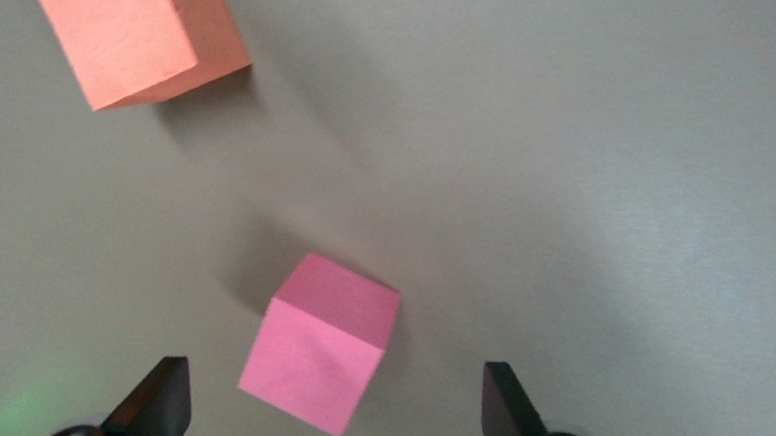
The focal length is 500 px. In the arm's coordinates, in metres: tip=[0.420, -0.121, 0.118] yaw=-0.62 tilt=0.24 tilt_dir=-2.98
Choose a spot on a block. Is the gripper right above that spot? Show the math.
Block: pixel (137, 9)
Where the gripper would land: (387, 252)
Error right in the picture ≈ -0.098 m
Error up in the picture ≈ 0.128 m
Picture right, in the arm's axes = (cos(yaw), sin(yaw)) = (cos(-0.62), sin(-0.62)) = (0.814, -0.581)
Picture up, in the arm's axes = (-sin(yaw), cos(yaw)) = (0.581, 0.814)
Move = error right × picture right + error up × picture up = -0.098 × (0.814, -0.581) + 0.128 × (0.581, 0.814) = (-0.005, 0.161) m
New position = tip + move = (0.420, -0.121) + (-0.005, 0.161) = (0.415, 0.040) m
Length of the move = √((-0.005)² + 0.161²) = 0.161 m
Lined up (within 0.02 m)? 0.161 ≥ 0.02, so no
